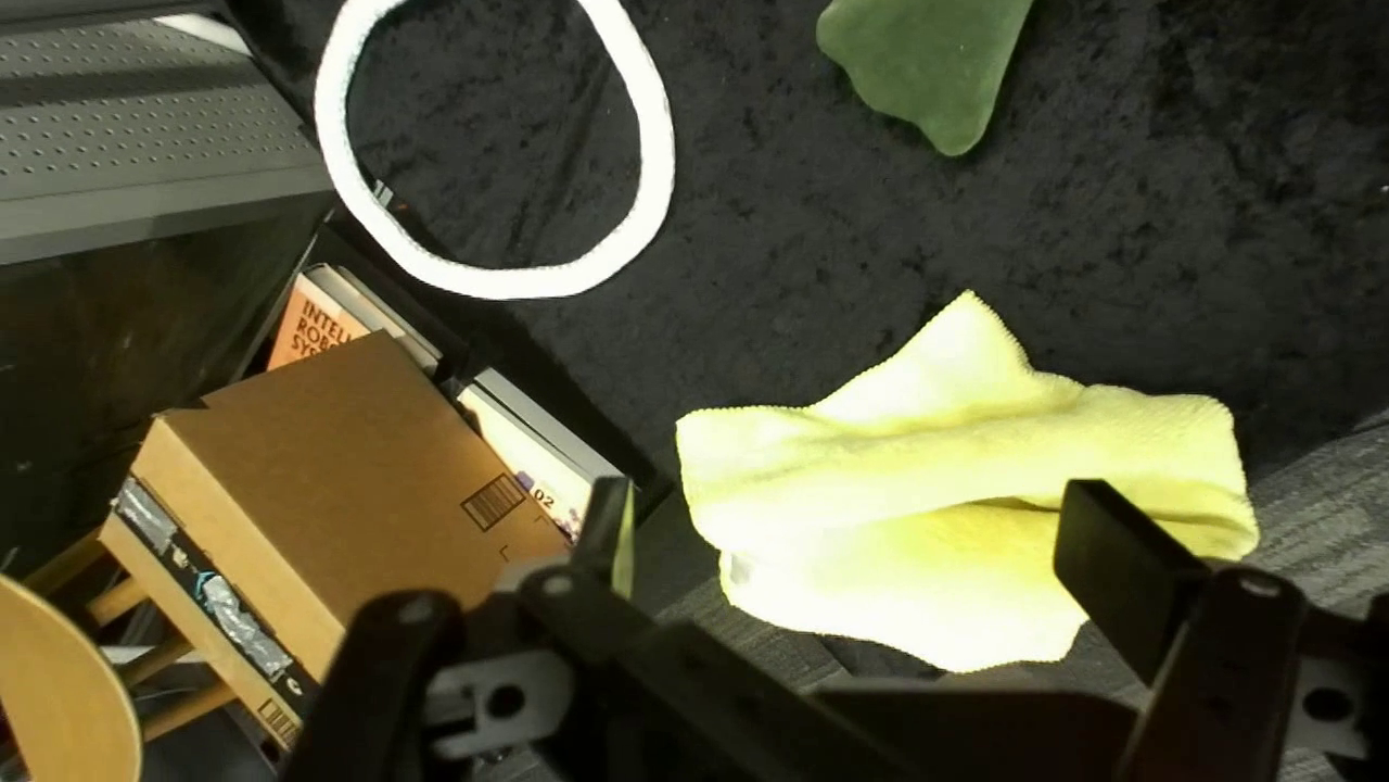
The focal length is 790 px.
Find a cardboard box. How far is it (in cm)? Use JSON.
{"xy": [358, 467], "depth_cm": 75.7}
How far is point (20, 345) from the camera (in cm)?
104.9
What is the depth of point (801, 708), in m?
0.083
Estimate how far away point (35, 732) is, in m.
1.072
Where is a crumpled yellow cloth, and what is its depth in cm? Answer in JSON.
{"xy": [955, 467], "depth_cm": 25.7}
